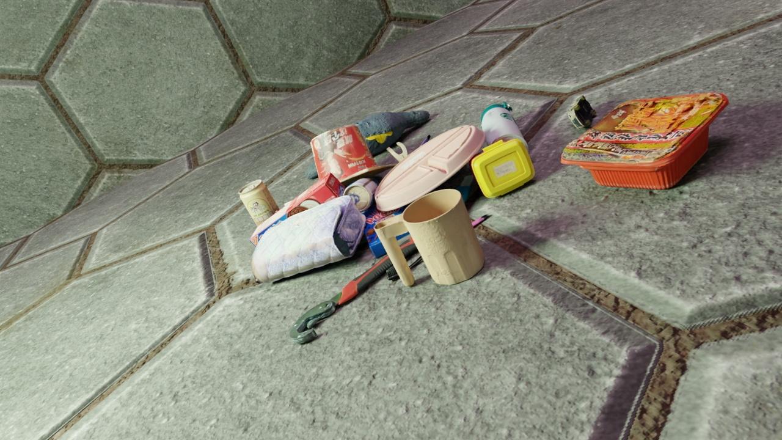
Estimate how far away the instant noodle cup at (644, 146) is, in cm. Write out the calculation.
Edges: (562, 152), (708, 138)
Physical size ≈ 20.3 cm
Size in pixels = √((708 - 562)² + (152 - 138)²) = 147 px
Focal length ≈ 560 px
Distance from the camera = focal length · physical size / size in pixels = 560 · 20.3 / 147 = 77.3 cm
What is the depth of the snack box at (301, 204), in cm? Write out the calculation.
Edges: (249, 238), (342, 185)
Physical size ≈ 20.5 cm
Size in pixels = √((342 - 249)² + (238 - 185)²) = 107 px
Distance from the camera = focal length · physical size / size in pixels = 560 · 20.5 / 107 = 107.3 cm
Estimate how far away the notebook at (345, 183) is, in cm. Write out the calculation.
Edges: (291, 204), (392, 165)
Physical size ≈ 22.6 cm
Size in pixels = √((392 - 291)² + (204 - 165)²) = 108 px
Distance from the camera = focal length · physical size / size in pixels = 560 · 22.6 / 108 = 117.2 cm
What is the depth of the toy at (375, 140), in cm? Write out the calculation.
Edges: (305, 176), (426, 111)
Physical size ≈ 34.1 cm
Size in pixels = √((426 - 305)² + (176 - 111)²) = 137 px
Distance from the camera = focal length · physical size / size in pixels = 560 · 34.1 / 137 = 139.4 cm
